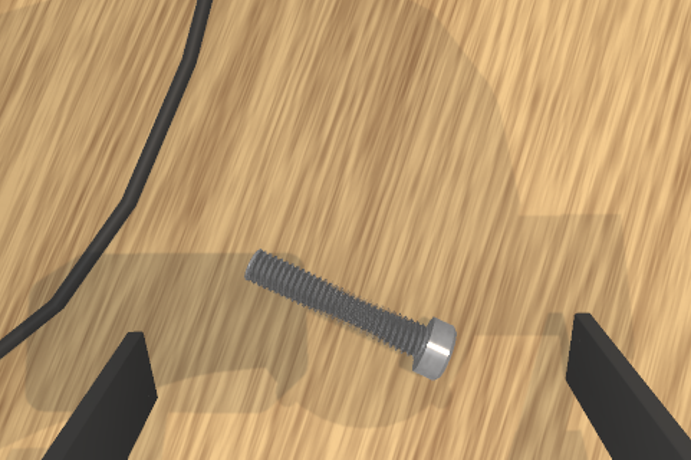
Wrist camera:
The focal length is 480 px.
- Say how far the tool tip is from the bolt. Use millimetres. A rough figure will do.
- ~9 millimetres
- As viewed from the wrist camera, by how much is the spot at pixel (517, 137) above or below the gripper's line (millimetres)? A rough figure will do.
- Up by 42 millimetres
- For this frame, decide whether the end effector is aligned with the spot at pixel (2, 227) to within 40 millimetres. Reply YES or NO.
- NO
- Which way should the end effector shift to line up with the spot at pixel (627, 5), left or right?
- Right
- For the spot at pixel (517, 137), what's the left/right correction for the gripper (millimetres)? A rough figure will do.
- Right by 39 millimetres
